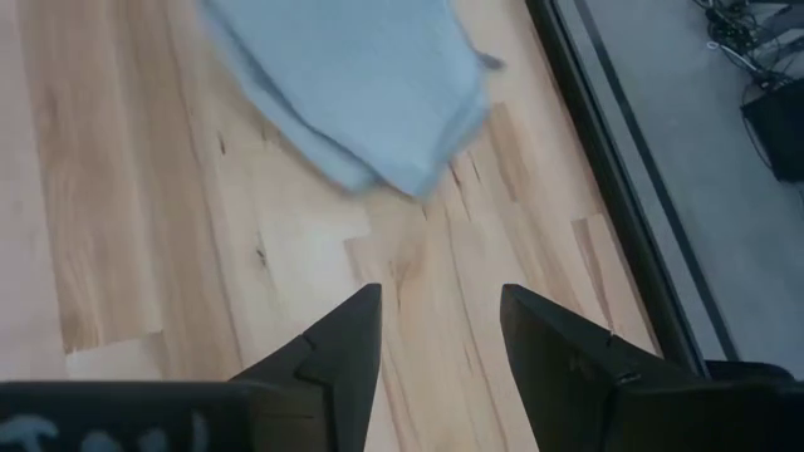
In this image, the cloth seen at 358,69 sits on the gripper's left.
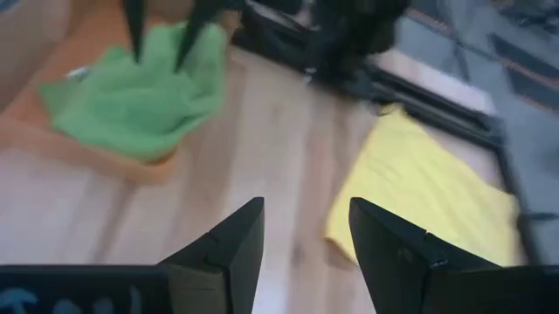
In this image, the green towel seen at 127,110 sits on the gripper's left.
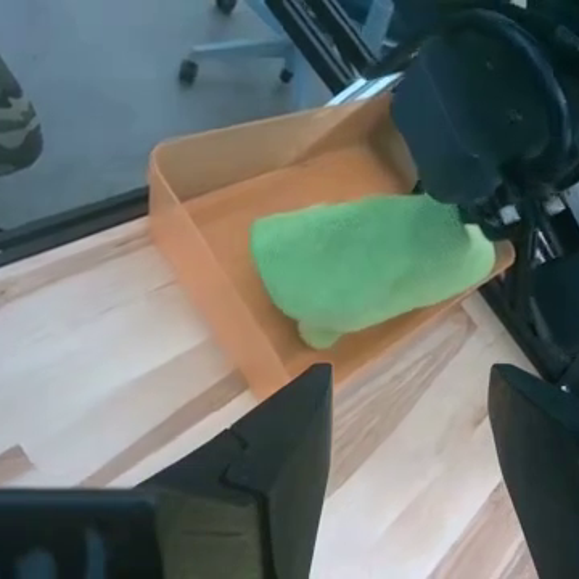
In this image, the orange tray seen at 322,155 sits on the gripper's left.
